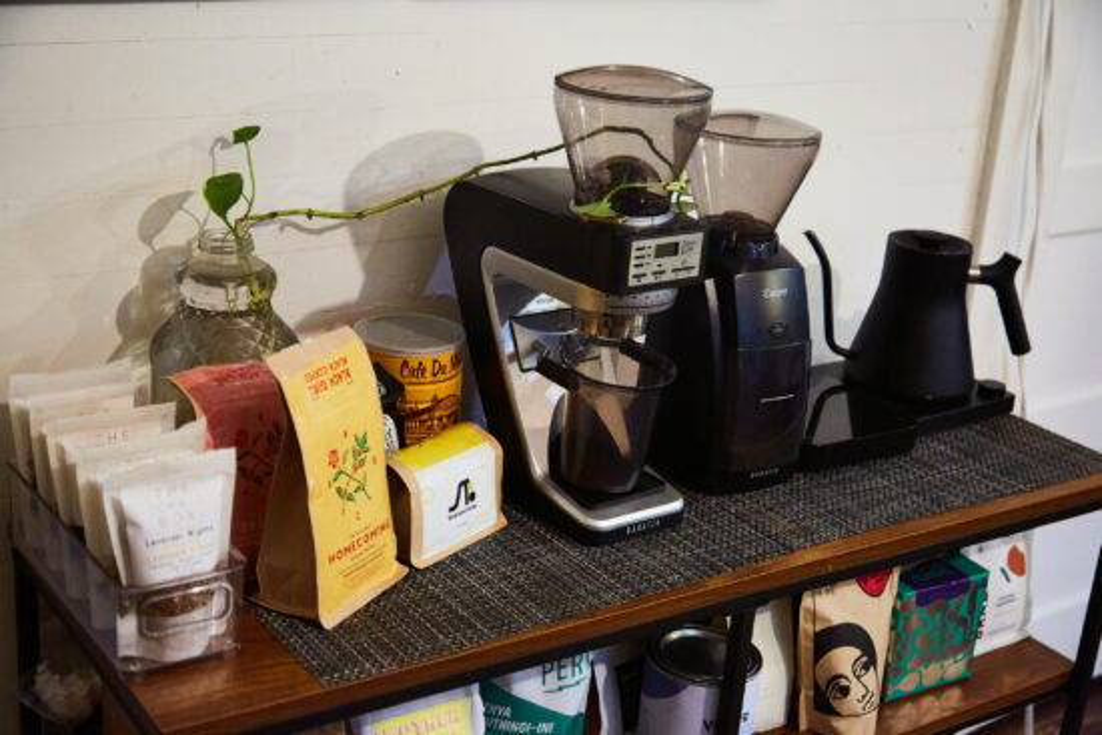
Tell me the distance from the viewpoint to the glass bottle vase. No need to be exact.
The camera is 1.8 meters from the glass bottle vase.
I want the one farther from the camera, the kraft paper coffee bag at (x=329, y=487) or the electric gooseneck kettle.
Looks like the electric gooseneck kettle.
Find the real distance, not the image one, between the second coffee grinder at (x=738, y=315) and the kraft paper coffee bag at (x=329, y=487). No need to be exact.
Estimated: 0.4 meters.
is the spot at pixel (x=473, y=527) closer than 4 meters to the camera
yes
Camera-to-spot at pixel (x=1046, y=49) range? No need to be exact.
Depth: 2.3 meters.
